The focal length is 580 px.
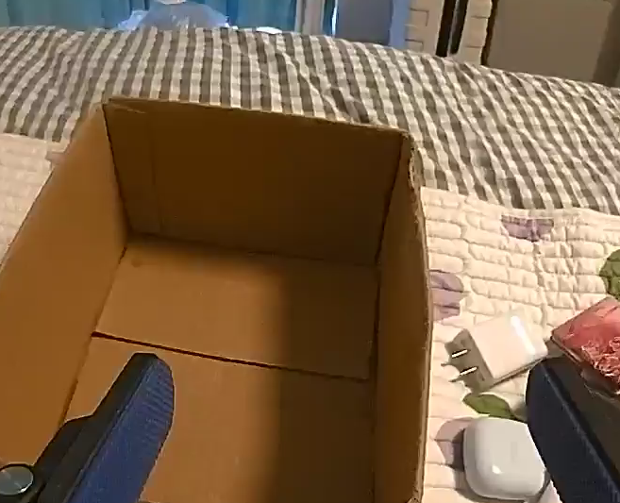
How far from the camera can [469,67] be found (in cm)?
59.9

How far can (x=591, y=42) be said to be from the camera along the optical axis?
67.66 inches

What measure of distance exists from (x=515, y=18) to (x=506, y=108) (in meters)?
1.35

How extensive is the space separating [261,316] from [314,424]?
0.08m

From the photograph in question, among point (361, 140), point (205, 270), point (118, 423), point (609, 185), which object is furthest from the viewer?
point (609, 185)

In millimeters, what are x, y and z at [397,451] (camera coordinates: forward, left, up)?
(228, -35, -83)

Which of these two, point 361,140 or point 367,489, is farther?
point 361,140

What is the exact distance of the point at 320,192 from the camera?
34.5cm

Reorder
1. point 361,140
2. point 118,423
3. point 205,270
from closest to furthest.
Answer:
point 118,423 → point 361,140 → point 205,270

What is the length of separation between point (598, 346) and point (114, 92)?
450 millimetres

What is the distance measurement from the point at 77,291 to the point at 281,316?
12.4 cm

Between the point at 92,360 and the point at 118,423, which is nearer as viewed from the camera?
the point at 118,423

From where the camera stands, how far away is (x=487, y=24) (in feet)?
5.51

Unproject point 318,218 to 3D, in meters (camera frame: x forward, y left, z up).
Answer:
(0.359, -0.005, 0.020)

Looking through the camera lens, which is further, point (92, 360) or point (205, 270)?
point (205, 270)

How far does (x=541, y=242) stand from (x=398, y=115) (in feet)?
0.56

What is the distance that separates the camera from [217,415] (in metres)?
0.31

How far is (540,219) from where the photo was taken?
17.33 inches

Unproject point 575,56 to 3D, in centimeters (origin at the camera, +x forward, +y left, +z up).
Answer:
(175.5, -90.1, 65.9)

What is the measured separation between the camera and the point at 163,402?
115 millimetres

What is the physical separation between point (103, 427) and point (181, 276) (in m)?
0.28

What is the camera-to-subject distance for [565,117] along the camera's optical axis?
546 millimetres

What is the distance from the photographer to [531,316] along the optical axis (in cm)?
39.2
